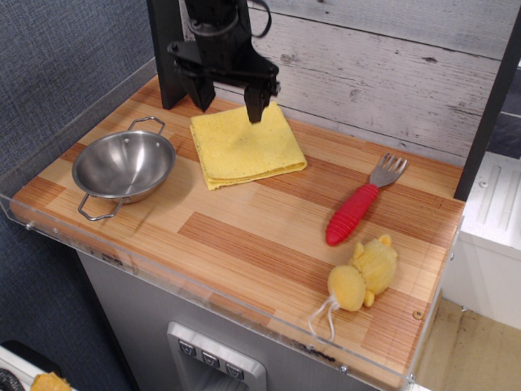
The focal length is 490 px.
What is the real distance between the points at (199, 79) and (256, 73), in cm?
5.6
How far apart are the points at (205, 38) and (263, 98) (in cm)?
7.0
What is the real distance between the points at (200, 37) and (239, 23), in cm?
3.4
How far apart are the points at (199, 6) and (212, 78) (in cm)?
8.6
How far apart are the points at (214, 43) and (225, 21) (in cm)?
2.5
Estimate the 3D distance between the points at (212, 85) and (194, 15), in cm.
11.0
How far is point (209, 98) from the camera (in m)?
0.483
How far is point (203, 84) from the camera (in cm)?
46.3
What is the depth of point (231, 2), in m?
0.370
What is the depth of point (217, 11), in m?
0.366
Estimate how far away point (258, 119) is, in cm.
45.9
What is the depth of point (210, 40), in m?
0.394
